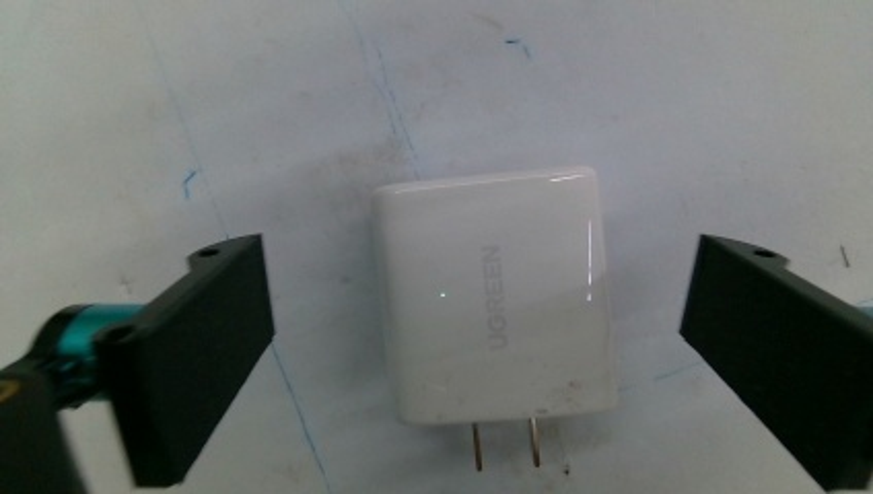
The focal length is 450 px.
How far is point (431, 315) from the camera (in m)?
0.099
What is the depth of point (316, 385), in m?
0.118
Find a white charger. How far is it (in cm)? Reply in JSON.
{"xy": [491, 295], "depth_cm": 9.8}
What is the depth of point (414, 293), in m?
0.099
